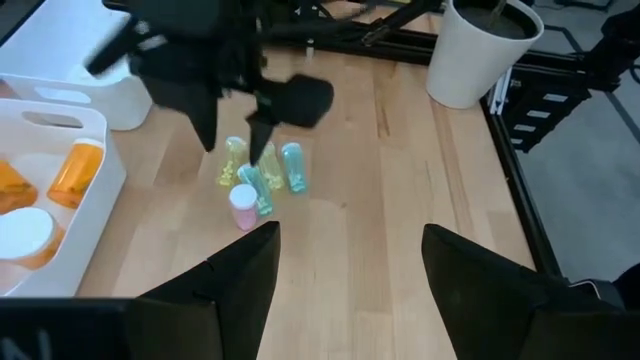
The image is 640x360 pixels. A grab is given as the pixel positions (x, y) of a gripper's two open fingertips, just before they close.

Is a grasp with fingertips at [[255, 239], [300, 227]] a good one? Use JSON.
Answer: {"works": false, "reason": "misses"}

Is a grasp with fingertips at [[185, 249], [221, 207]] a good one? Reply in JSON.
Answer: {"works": false, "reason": "finger_hits_object"}

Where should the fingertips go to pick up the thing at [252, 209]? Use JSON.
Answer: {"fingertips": [[221, 213], [267, 207]]}

